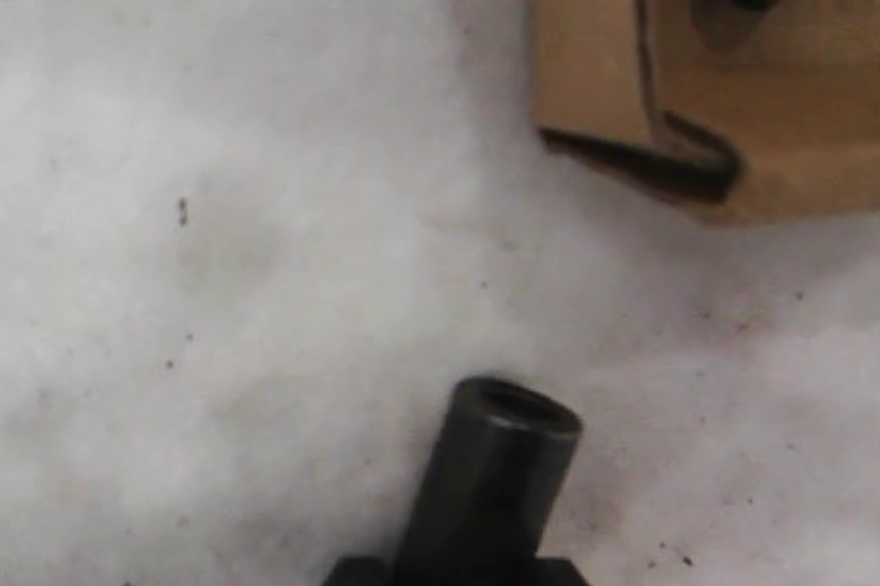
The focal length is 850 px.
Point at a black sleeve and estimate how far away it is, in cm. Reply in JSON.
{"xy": [484, 514], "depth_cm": 10.7}
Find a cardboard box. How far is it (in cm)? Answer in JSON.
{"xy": [751, 123], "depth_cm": 8.5}
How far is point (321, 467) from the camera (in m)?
0.116
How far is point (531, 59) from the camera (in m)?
0.106
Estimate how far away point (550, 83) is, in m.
0.097
